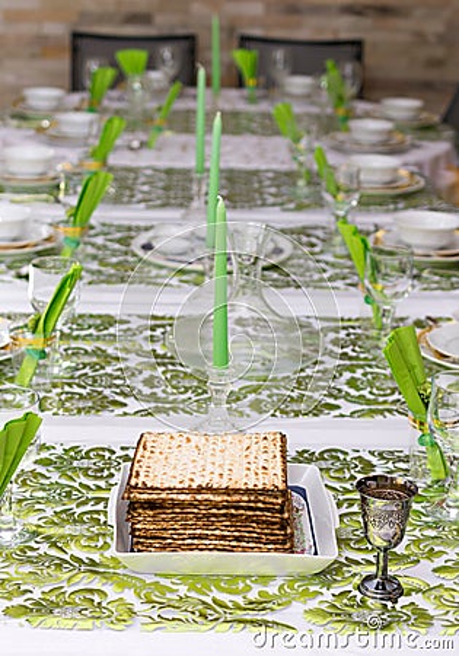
| the surface at (411, 554) distance from the ornate silver goblet seen at (383, 528) | 13 centimetres |
| the tall green candle seen at (220, 292) distance from the white ceramic dish seen at (238, 559) | 45 centimetres |
| the square matzah cracker seen at (209, 464) distance from the green folded napkin seen at (414, 389) | 33 centimetres |
| the surface at (381, 516) distance from the surface at (114, 436) | 53 centimetres |
| the surface at (365, 346) depth | 291 centimetres |
| the green folded napkin seen at (414, 389) depth from viewpoint | 244 centimetres |
